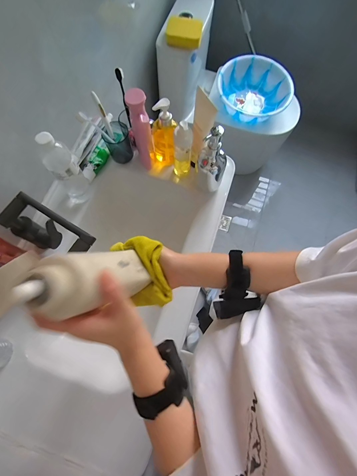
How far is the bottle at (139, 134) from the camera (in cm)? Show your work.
Opposite edges: (133, 88), (150, 169)
True size ≈ 21.0 cm
Size in pixels = √((150 - 133)² + (169 - 88)²) = 83 px
Focal length ≈ 250 px
Depth = focal length × true size / size in pixels = 250 × 21.0 / 83 = 63.3 cm
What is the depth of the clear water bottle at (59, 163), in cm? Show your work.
Opposite edges: (38, 133), (88, 199)
True size ≈ 19.5 cm
Size in pixels = √((88 - 38)² + (199 - 133)²) = 83 px
Depth = focal length × true size / size in pixels = 250 × 19.5 / 83 = 58.7 cm
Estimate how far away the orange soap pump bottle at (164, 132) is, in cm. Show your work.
Opposite edges: (165, 97), (163, 166)
True size ≈ 17.8 cm
Size in pixels = √((165 - 163)² + (166 - 97)²) = 69 px
Depth = focal length × true size / size in pixels = 250 × 17.8 / 69 = 64.5 cm
